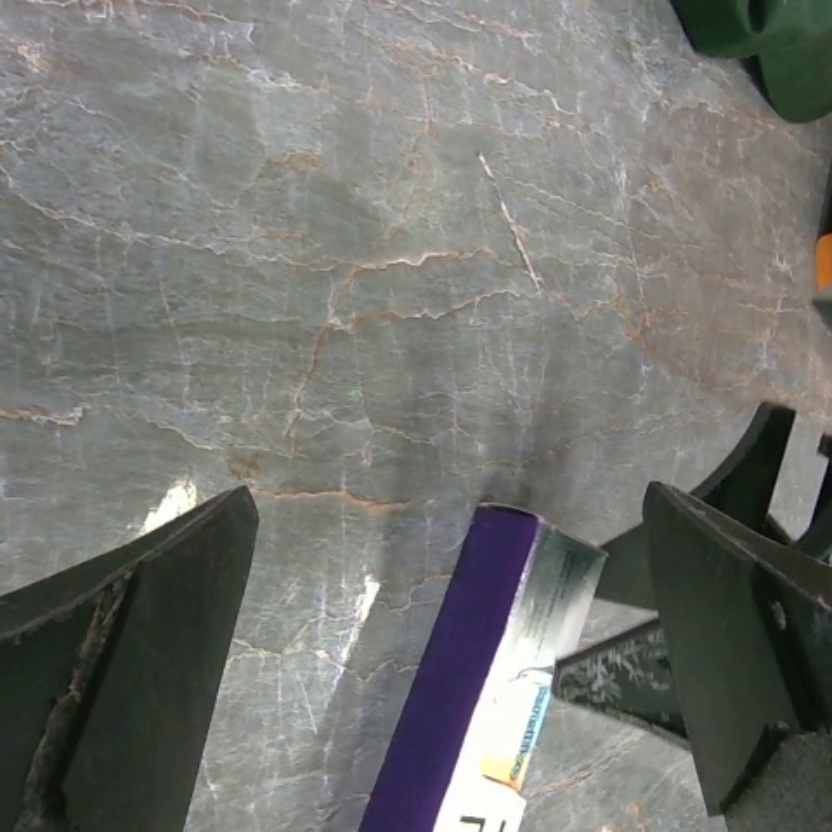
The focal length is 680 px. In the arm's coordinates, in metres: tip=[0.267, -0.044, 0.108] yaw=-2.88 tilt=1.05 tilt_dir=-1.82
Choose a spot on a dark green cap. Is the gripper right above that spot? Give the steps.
Dark green cap: at (810, 47)
Going straight down, the gripper lands at: (253, 470)
Gap right in the picture: about 0.340 m
Gap up in the picture: about 0.239 m
Picture right, in the arm's axes = (cos(yaw), sin(yaw)) = (cos(-2.88), sin(-2.88)) = (-0.966, -0.259)
Picture up, in the arm's axes = (-sin(yaw), cos(yaw)) = (0.259, -0.966)
Move = gap right * picture right + gap up * picture up = 0.340 * (-0.966, -0.259) + 0.239 * (0.259, -0.966) = (-0.267, -0.319) m
Target = tip + move = (0.267, -0.044) + (-0.267, -0.319) = (0.000, -0.363) m
Distance to move = sqrt((-0.267)^2 + (-0.319)^2) = 0.416 m
Lined up (within 0.02 m)? 0.416 >= 0.02, so no
